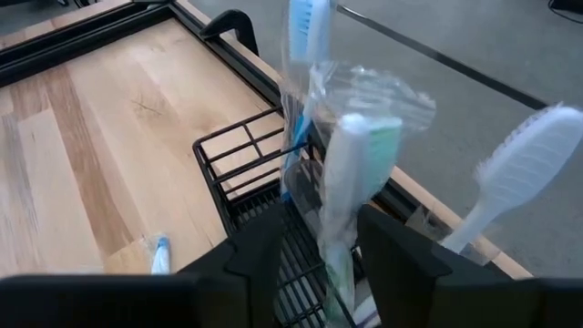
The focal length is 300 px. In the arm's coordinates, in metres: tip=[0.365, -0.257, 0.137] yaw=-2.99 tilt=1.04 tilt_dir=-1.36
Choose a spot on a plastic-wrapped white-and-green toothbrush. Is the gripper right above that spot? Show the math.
Plastic-wrapped white-and-green toothbrush: at (351, 164)
Going straight down, the gripper lands at: (320, 214)
Gap right in the image ≈ 0.010 m
Gap up in the image ≈ 0.006 m
Image right, in the arm's axes = (cos(yaw), sin(yaw)) = (cos(-2.99), sin(-2.99)) = (-0.989, -0.151)
Image up, in the arm's axes = (-sin(yaw), cos(yaw)) = (0.151, -0.989)
Move = gap right * image right + gap up * image up = 0.010 * (-0.989, -0.151) + 0.006 * (0.151, -0.989) = (-0.009, -0.007) m
Target = tip + move = (0.365, -0.257) + (-0.009, -0.007) = (0.356, -0.264) m
Length of the move = sqrt((-0.009)^2 + (-0.007)^2) = 0.011 m
Lined up (within 0.02 m)? 0.011 < 0.02, so yes
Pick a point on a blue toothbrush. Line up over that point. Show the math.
Blue toothbrush: at (300, 26)
Going straight down, the gripper lands at: (320, 214)
Gap right in the image ≈ -0.004 m
Gap up in the image ≈ 0.067 m
Image right, in the arm's axes = (cos(yaw), sin(yaw)) = (cos(-2.99), sin(-2.99)) = (-0.989, -0.151)
Image up, in the arm's axes = (-sin(yaw), cos(yaw)) = (0.151, -0.989)
Move = gap right * image right + gap up * image up = -0.004 * (-0.989, -0.151) + 0.067 * (0.151, -0.989) = (0.014, -0.066) m
Target = tip + move = (0.365, -0.257) + (0.014, -0.066) = (0.379, -0.323) m
Length of the move = sqrt(0.014^2 + (-0.066)^2) = 0.067 m
Lined up already (within 0.02 m)? 0.067 >= 0.02, so no
